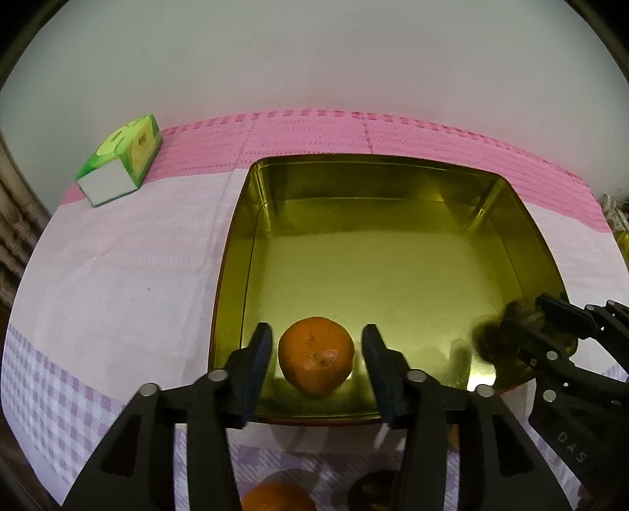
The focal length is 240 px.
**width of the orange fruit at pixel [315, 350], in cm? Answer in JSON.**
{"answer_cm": 3.7}

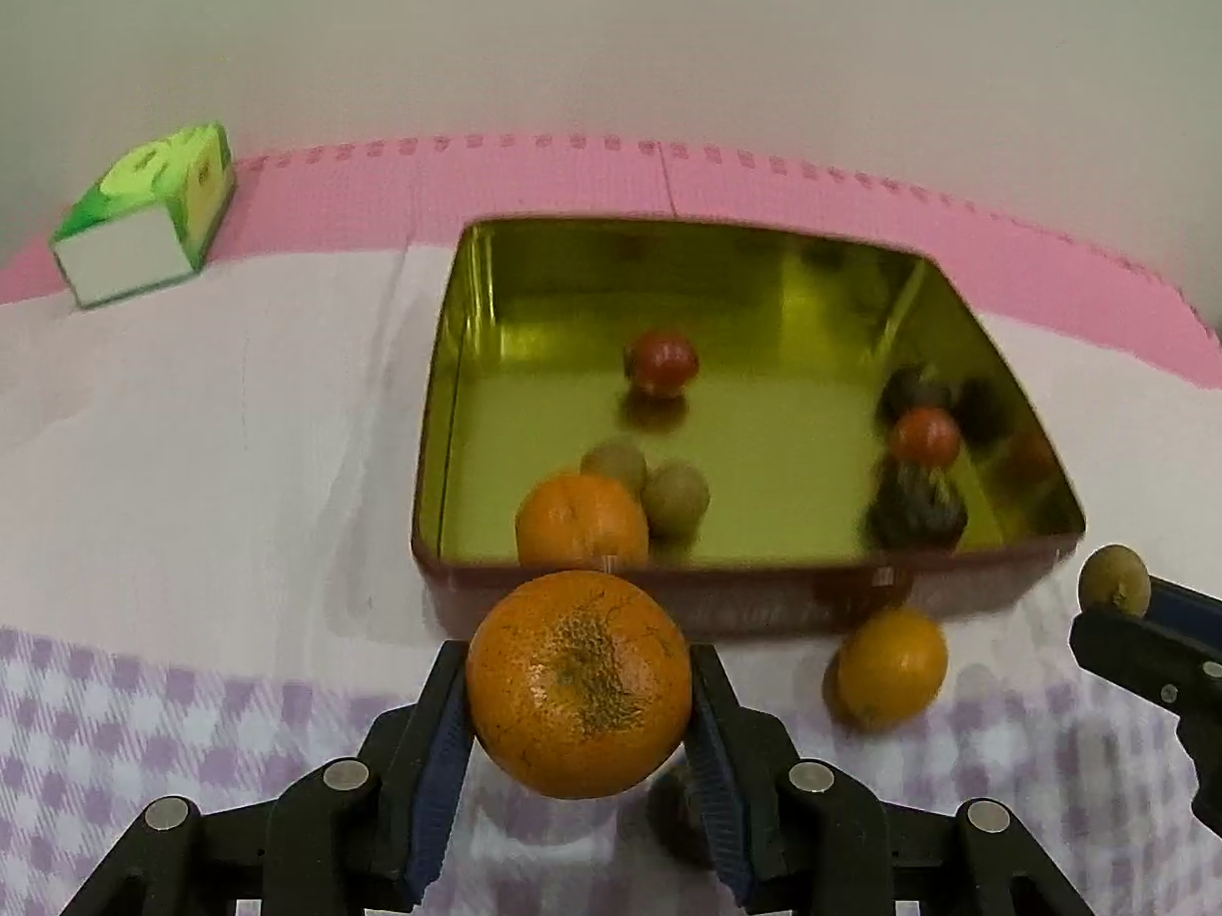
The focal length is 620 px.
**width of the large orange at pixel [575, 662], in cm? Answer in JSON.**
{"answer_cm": 3.8}

